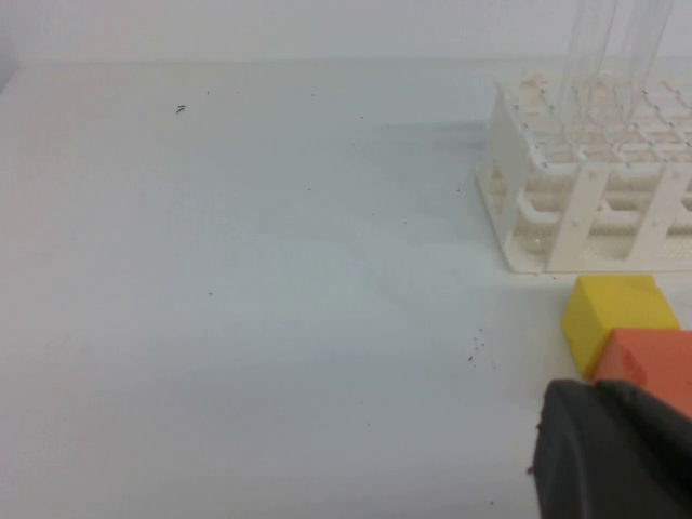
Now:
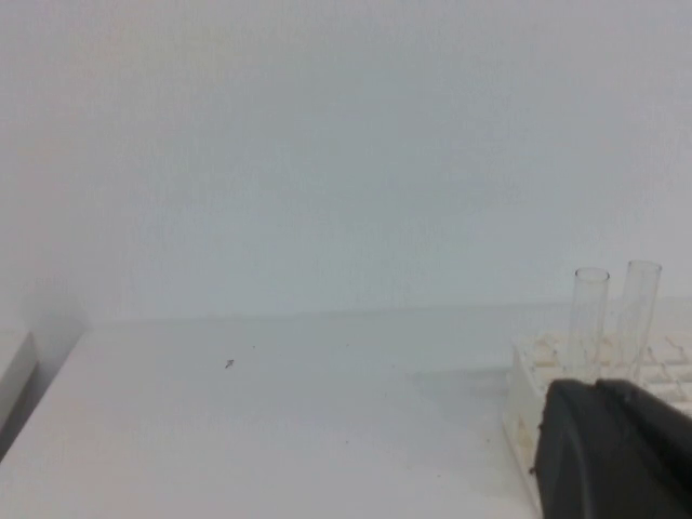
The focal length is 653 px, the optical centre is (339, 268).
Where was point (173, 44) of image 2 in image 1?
out of view
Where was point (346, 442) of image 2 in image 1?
[308, 190]
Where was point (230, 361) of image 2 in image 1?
[182, 107]
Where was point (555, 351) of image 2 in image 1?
[542, 91]
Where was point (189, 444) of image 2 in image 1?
[137, 187]
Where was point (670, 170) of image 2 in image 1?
out of view
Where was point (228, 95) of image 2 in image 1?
out of view
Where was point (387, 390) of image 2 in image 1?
[354, 141]
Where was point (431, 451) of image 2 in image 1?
[398, 199]
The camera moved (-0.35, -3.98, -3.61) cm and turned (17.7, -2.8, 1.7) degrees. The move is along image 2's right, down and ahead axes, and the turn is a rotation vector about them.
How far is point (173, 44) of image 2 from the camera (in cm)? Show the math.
In image 1: out of view, so can't triangulate
Estimated depth ≈ 52.5 cm
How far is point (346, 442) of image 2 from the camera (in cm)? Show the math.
In image 1: (308, 190)
Lens distortion: small
With the camera's turn undone = (308, 190) rotated by (-17.7, 2.8, -1.7) degrees = (341, 394)
Shift in y = 394 − 442 = -48 px
Pixels from centre = 394 − 268 = 126 px
Depth = (focal length × move down − pixels from centre × move ahead) / shift = (653 × (-3.98) − 126 × (-3.61)) / (-48) = (-2598.94 − (-454.86)) / (-48) = -2144.08 / (-48) = 44.7 cm
